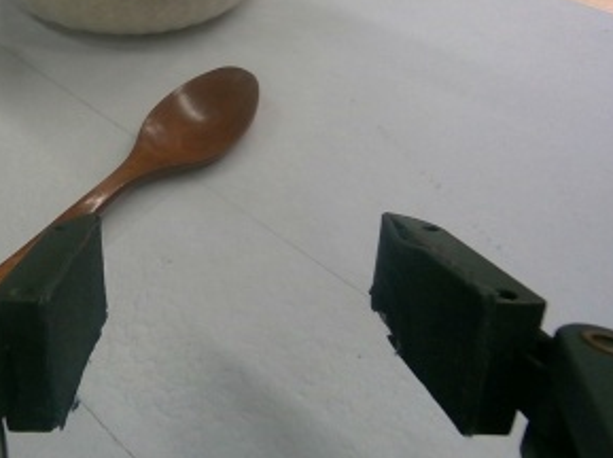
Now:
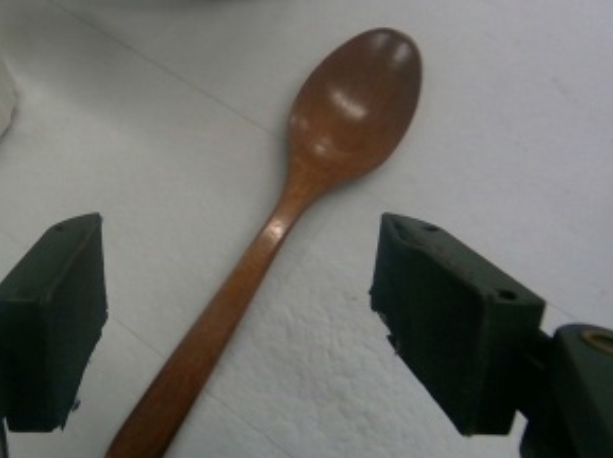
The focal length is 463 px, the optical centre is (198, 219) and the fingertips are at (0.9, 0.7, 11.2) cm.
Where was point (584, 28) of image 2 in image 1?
[407, 98]
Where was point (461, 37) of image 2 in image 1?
[309, 92]
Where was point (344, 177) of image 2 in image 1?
[178, 163]
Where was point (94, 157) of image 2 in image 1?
out of view
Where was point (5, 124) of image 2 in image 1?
out of view
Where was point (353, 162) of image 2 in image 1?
[189, 154]
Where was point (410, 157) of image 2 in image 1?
[248, 164]
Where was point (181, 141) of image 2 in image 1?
[55, 133]
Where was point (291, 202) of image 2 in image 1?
[124, 175]
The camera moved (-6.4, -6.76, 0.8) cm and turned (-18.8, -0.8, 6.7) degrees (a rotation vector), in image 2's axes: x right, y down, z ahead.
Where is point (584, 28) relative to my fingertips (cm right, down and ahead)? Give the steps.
Match in image 1: (407, 98)
Lens distortion: small
Without the rotation = (407, 98) rotated by (18.8, 0.8, -6.7) degrees = (423, -119)
Shift in x = 423 − 584 = -161 px
Pixels from centre = 423 − 198 = 225 px
Depth = (focal length × move right − pixels from centre × move ahead) ÷ shift = (463 × (-6.4) − 225 × 0.8) ÷ (-161) = (-2963.2 − 180) ÷ (-161) = -3143.2 ÷ (-161) = 19.5 cm
Right of the camera ≈ 16.4 cm
Down from the camera ≈ -8.1 cm
From the fingertips = (right, down, depth) − fingertips = (16.4, -8.1, 19.5) − (0.9, 0.7, 11.2) = (15.5, -8.8, 8.3) cm
Between the fingers? no
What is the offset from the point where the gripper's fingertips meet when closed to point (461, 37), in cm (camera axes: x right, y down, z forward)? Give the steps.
Match in image 1: (309, 92)
Lens distortion: small
Without the rotation = (309, 92) rotated by (18.8, 0.8, -6.7) degrees = (307, -111)
Shift in x = 307 − 461 = -154 px
Pixels from centre = 307 − 198 = 109 px
Depth = (focal length × move right − pixels from centre × move ahead) ÷ shift = (463 × (-6.4) − 109 × 0.8) ÷ (-154) = (-2963.2 − 87.2) ÷ (-154) = -3050.4 ÷ (-154) = 19.8 cm
Right of the camera ≈ 11.4 cm
Down from the camera ≈ -7.9 cm
From the fingertips = (right, down, depth) − fingertips = (11.4, -7.9, 19.8) − (0.9, 0.7, 11.2) = (10.5, -8.6, 8.6) cm
Between the fingers? no
